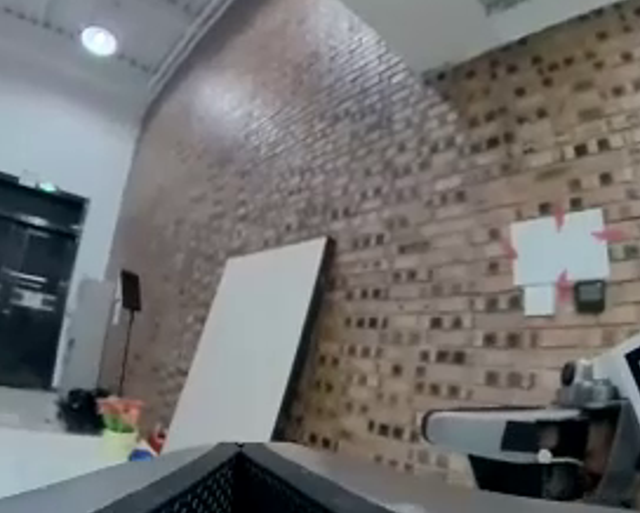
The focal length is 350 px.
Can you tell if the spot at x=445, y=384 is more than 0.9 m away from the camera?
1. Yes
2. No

1. Yes

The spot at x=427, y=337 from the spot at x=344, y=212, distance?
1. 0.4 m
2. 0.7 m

2. 0.7 m

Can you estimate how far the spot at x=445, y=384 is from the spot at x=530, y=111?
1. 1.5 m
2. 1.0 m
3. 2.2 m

2. 1.0 m

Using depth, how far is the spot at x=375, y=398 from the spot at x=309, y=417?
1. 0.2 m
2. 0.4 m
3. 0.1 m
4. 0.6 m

2. 0.4 m

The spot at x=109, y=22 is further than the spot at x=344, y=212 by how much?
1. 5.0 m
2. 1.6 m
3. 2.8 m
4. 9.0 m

3. 2.8 m

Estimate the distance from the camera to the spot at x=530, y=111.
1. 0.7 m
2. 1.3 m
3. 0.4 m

2. 1.3 m

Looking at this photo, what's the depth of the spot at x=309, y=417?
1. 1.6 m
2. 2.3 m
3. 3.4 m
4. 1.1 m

1. 1.6 m

